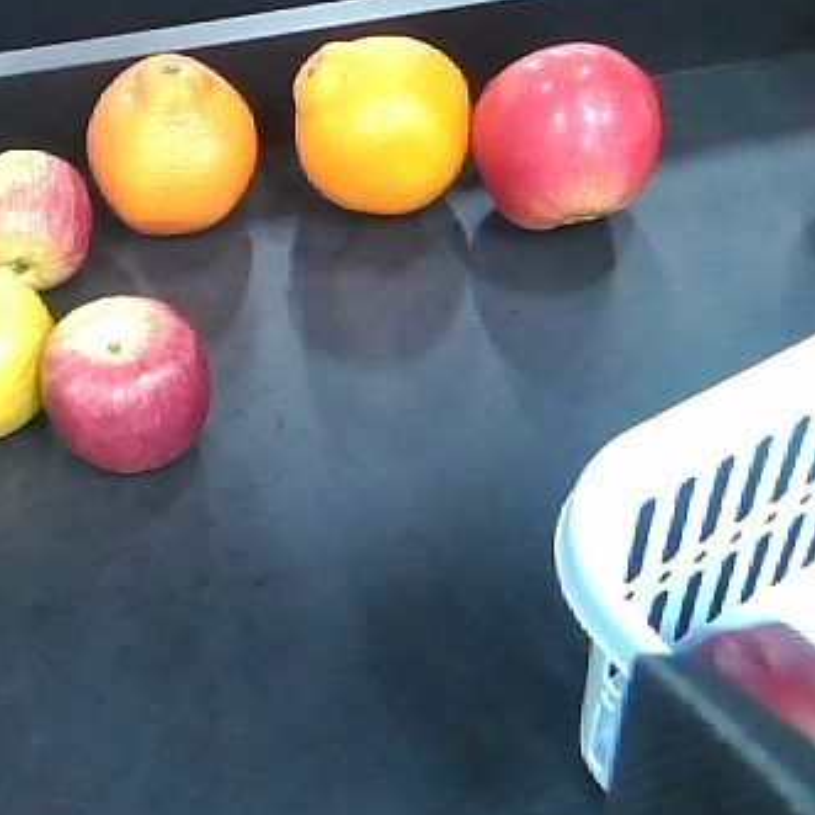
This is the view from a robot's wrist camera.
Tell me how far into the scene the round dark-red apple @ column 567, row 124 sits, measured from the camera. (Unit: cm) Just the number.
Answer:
59.8
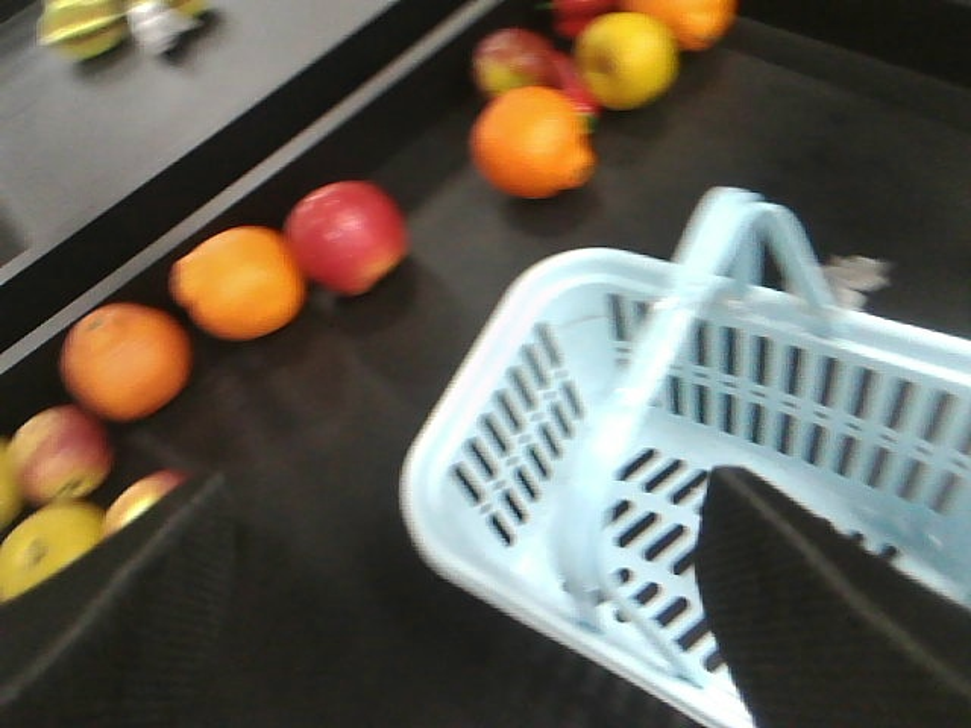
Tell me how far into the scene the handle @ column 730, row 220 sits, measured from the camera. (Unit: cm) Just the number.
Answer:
28.8
